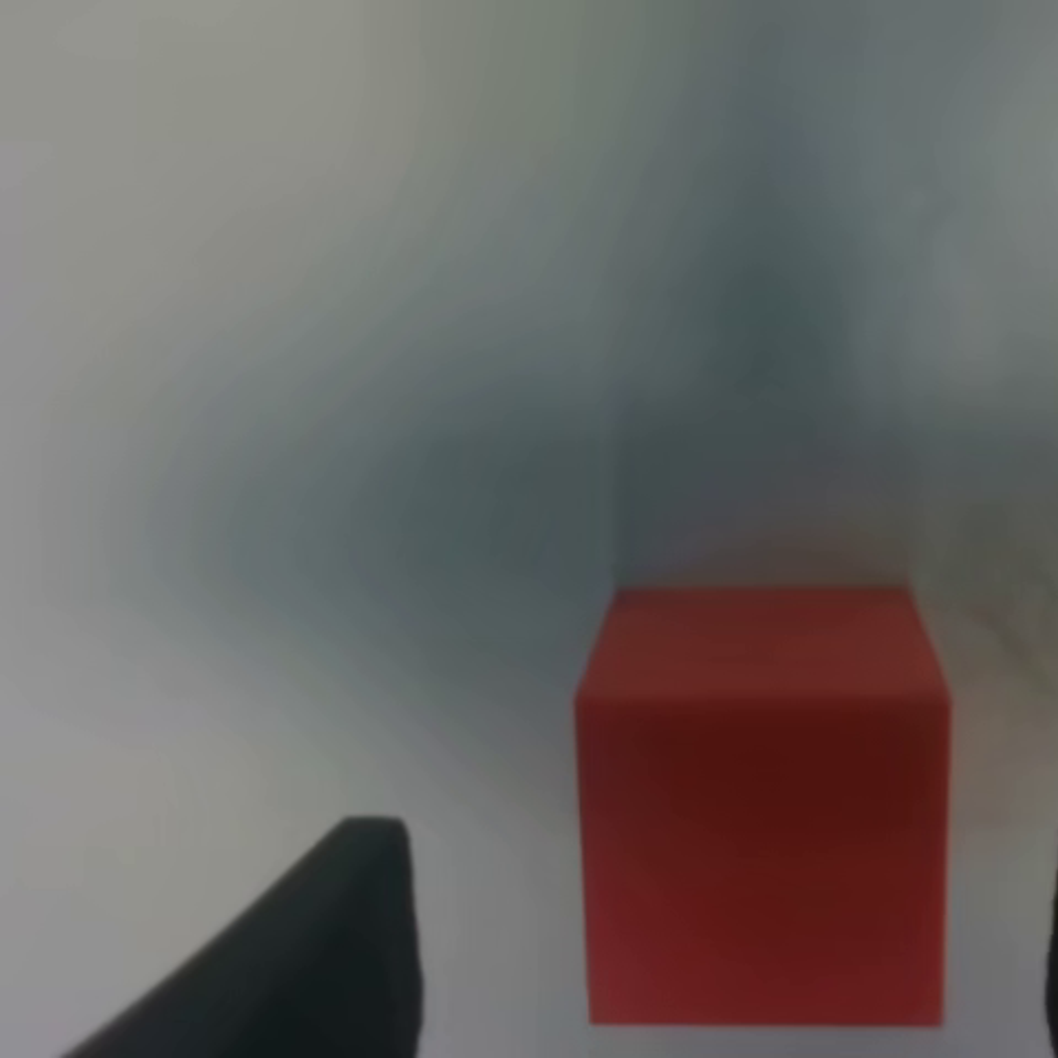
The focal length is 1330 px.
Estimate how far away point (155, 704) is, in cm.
19.8
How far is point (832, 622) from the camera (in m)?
0.173
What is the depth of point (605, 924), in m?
0.154
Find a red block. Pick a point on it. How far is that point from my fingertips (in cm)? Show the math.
Where the fingertips would meet: at (749, 863), depth ≈ 12.4 cm
Red block: at (768, 726), depth ≈ 14.7 cm
Forward = object depth - fingertip depth = 14.7 - 12.4 = 2.3 cm
Right of the fingertips ≈ 0.3 cm
Down from the fingertips ≈ -0.9 cm
Straight-line distance = √(forward² + right² + down²) = √(2.3² + 0.3² + (-0.9)²) = 2.5 cm
